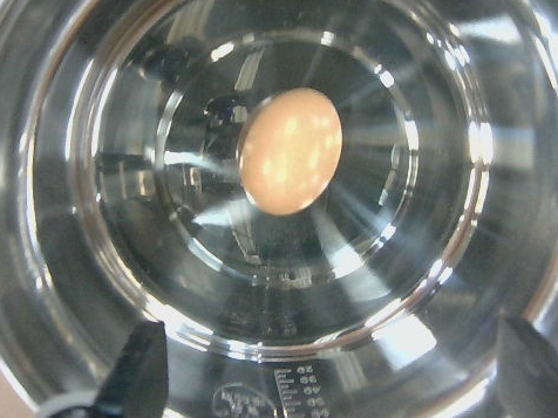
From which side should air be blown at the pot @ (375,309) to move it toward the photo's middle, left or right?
Right

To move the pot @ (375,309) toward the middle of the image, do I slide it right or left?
Left

